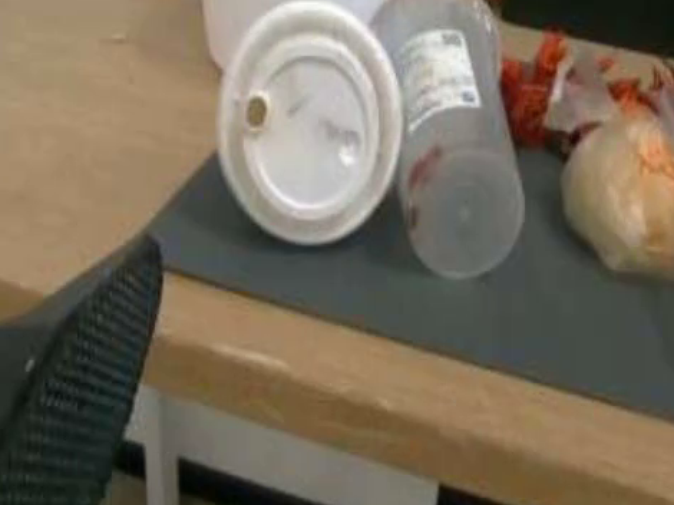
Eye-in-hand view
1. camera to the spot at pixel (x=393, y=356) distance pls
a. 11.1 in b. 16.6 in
a
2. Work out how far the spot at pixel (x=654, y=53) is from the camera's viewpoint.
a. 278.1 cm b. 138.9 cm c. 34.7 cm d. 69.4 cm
d
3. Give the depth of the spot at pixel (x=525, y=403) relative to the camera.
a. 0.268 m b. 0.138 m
a
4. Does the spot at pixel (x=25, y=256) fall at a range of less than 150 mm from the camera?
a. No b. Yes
a
